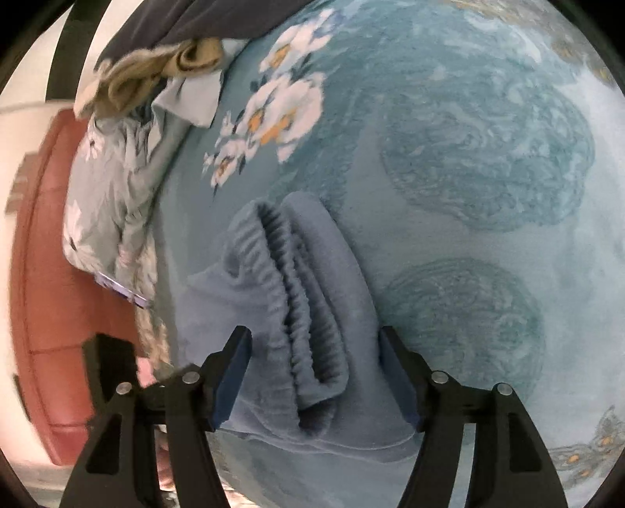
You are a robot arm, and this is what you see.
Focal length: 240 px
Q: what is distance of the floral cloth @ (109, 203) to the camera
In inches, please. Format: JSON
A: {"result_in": 15.3}
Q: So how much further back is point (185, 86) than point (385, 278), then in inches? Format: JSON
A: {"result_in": 3.6}
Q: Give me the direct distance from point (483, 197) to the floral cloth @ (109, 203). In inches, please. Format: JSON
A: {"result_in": 24.8}
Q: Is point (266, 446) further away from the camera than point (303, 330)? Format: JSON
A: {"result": true}
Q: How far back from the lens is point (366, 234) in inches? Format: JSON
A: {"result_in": 5.0}
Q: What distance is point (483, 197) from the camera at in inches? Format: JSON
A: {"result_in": 3.3}
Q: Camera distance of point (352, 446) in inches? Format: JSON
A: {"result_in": 3.9}
